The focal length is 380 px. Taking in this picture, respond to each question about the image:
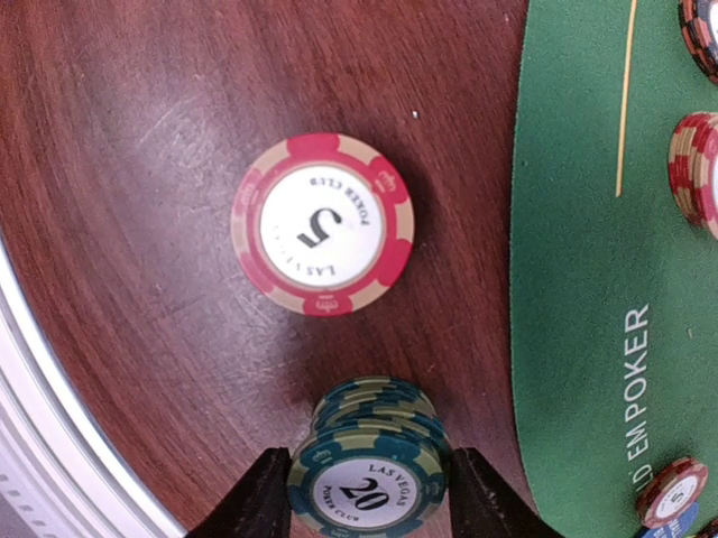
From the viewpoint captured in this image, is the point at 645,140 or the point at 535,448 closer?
the point at 645,140

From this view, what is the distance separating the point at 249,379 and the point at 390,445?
51 millimetres

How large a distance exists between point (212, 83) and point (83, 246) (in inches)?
2.61

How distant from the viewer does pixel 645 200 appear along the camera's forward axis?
3.76 inches

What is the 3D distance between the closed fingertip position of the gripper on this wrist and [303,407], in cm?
3.0

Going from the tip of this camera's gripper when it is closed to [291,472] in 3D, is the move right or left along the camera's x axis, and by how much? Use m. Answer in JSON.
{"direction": "left", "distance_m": 0.019}

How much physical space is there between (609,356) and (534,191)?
2.47 inches

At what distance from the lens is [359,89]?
0.092 m

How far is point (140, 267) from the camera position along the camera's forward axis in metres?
0.102

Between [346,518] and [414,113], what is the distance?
0.106 m

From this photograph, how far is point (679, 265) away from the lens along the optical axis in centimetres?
10.0

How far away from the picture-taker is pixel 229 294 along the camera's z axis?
10.3cm

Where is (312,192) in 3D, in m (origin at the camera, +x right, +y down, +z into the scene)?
(-0.011, -0.015, 0.078)

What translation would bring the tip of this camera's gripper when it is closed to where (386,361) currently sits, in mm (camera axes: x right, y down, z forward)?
(5, -27, 15)

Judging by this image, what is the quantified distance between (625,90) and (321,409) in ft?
0.436

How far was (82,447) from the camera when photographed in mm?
116

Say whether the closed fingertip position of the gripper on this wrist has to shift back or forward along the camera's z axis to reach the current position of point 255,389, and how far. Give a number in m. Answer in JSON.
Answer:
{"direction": "forward", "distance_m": 0.017}

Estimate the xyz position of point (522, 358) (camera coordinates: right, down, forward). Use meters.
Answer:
(0.047, 0.028, 0.106)

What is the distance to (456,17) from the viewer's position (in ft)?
0.287

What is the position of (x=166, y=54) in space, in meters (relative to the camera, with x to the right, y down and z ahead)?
(-0.058, -0.062, 0.089)

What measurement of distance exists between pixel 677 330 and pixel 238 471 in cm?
16.7

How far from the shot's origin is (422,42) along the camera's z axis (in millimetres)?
89

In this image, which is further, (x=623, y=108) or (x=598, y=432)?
(x=598, y=432)

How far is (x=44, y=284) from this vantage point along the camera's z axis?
10.2 centimetres
